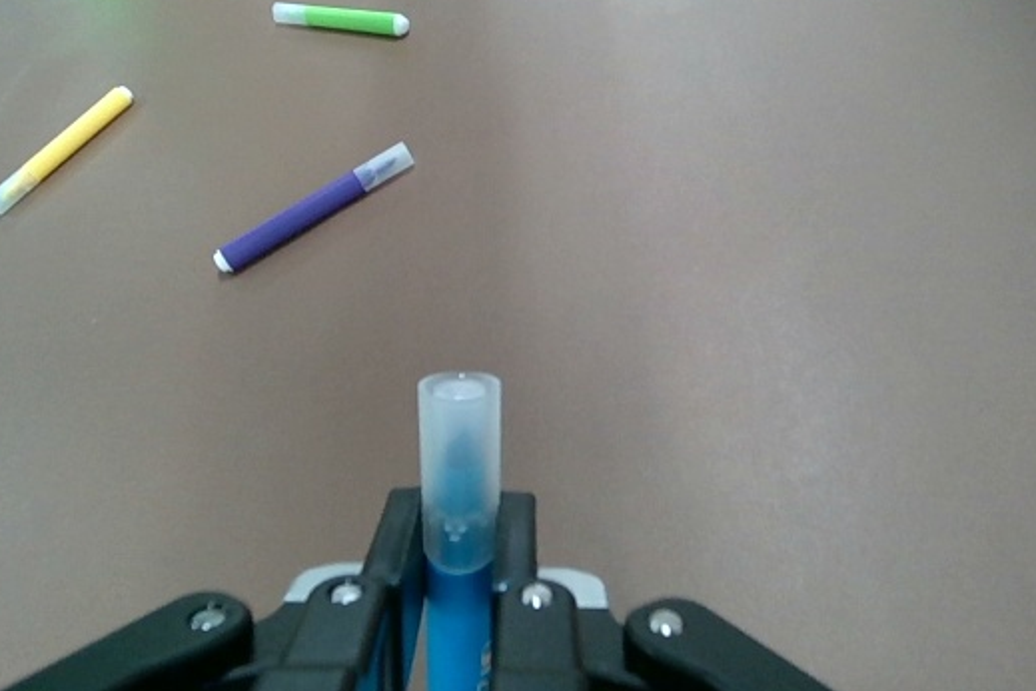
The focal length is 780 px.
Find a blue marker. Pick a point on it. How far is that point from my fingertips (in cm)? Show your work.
Where the fingertips would meet: at (466, 542), depth ~ 16.4 cm
Blue marker: at (386, 166), depth ~ 47.4 cm
Ahead = object depth - fingertip depth = 47.4 - 16.4 = 31.0 cm
Right of the fingertips ~ -7.0 cm
Down from the fingertips ~ -11.7 cm
Straight-line distance = sqrt(ahead**2 + right**2 + down**2) = sqrt(31.0**2 + (-7.0)**2 + (-11.7)**2) = 33.9 cm
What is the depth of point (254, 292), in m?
0.444
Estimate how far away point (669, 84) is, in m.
0.468
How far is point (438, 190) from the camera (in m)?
0.460
